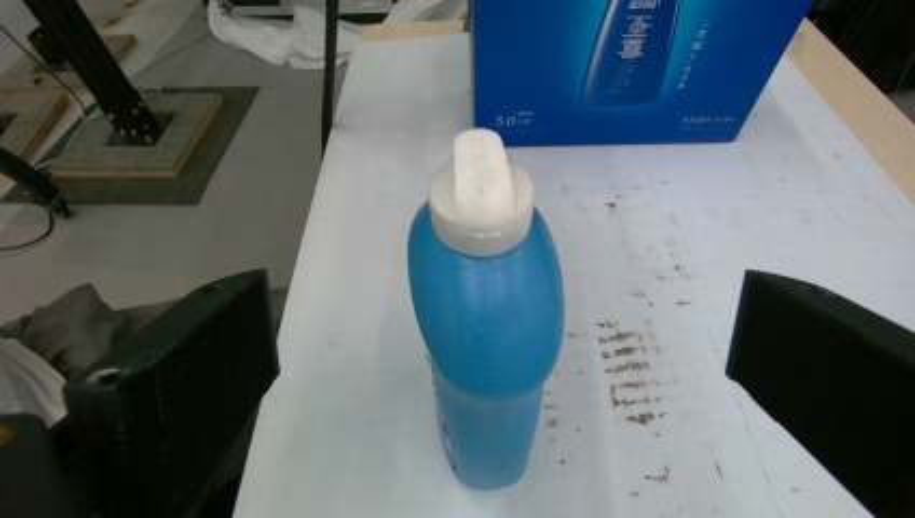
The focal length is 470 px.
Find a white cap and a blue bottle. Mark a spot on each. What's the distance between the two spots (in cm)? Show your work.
White cap: pixel (482, 193), depth ≈ 13.6 cm
Blue bottle: pixel (484, 262), depth ≈ 14.6 cm
Offset across the image ≈ 2.0 cm
Depth offset = 14.6 - 13.6 = 1.0 cm
Total distance = sqrt(offset across the image^2 + depth offset^2) = sqrt(2.0^2 + 1.0^2) = 2.2 cm
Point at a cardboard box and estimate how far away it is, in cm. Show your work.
Position in the image: (601, 70)
Edge pixels: (473, 72), (771, 72)
Span in the image = 771 - 473 = 298 px
True span ≈ 24.5 cm
Distance from the camera = focal length * true span / span in the image = 470 * 24.5 / 298 = 38.6 cm
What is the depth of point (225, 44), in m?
1.899
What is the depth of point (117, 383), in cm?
5.4
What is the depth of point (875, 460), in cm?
6.7
